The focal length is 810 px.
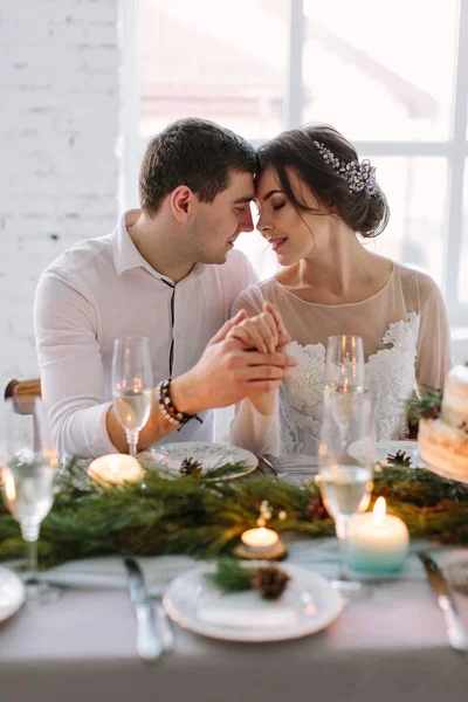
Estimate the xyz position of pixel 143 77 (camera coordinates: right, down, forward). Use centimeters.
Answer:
(-41, -123, 367)

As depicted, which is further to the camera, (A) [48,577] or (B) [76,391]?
(B) [76,391]

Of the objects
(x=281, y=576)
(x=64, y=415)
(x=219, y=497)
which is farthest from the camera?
(x=64, y=415)

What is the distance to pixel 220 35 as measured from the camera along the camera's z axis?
12.1 ft

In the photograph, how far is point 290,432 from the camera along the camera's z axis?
2.16 m

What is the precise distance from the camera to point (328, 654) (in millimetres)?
879

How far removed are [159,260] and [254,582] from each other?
129 centimetres

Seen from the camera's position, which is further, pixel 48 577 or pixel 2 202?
pixel 2 202

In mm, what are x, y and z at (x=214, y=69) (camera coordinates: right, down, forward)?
(-88, -1279, 3703)

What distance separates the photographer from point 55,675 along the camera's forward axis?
0.86 meters

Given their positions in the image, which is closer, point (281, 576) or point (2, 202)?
point (281, 576)

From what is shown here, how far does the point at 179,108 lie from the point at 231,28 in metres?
0.43

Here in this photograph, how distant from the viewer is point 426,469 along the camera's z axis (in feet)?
4.37

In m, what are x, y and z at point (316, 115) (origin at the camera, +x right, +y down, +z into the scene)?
(0.38, -1.07, 3.71)

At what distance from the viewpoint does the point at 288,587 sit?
98 cm

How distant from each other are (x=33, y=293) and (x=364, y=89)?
5.81ft

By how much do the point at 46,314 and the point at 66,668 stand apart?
123 centimetres

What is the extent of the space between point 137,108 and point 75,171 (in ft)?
1.78

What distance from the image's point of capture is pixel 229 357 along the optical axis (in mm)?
1575

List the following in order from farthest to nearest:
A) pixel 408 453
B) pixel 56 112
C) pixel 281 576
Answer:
1. pixel 56 112
2. pixel 408 453
3. pixel 281 576

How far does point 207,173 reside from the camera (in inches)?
79.9

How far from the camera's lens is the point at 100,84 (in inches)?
128

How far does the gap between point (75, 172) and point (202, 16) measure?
1.00m
